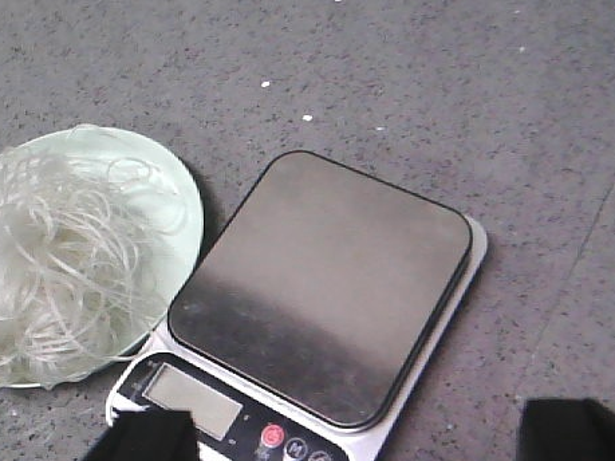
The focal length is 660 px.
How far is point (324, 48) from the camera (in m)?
0.499
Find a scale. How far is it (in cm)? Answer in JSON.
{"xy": [294, 346], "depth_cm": 35.3}
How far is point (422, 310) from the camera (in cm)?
35.4
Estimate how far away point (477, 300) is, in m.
0.392
